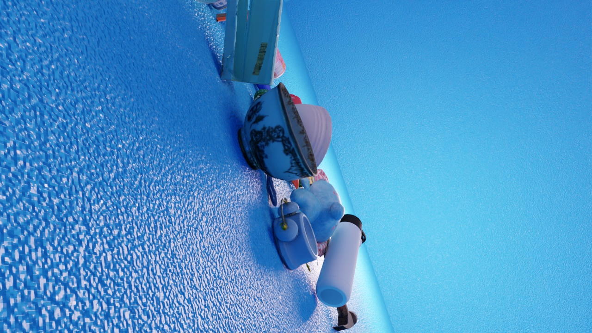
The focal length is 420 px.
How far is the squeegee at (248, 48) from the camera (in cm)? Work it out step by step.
Edges: (255, 0), (246, 83)
Physical span across the view: about 18.3 cm
Apparent span = sqrt((255 - 246)^2 + (83 - 0)^2) = 83 px
Distance = focal length * physical span / apparent span = 420 * 18.3 / 83 = 92.6 cm
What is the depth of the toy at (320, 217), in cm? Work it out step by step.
Edges: (292, 190), (323, 253)
Physical span across the view: about 14.1 cm
Apparent span = sqrt((323 - 292)^2 + (253 - 190)^2) = 70 px
Distance = focal length * physical span / apparent span = 420 * 14.1 / 70 = 84.6 cm
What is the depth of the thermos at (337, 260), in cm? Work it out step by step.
Edges: (353, 215), (329, 306)
Physical span across the view: about 20.0 cm
Apparent span = sqrt((353 - 329)^2 + (306 - 215)^2) = 94 px
Distance = focal length * physical span / apparent span = 420 * 20.0 / 94 = 89.4 cm
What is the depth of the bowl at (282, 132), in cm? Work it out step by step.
Edges: (268, 90), (303, 178)
Physical span across the view: about 15.2 cm
Apparent span = sqrt((303 - 268)^2 + (178 - 90)^2) = 95 px
Distance = focal length * physical span / apparent span = 420 * 15.2 / 95 = 67.2 cm
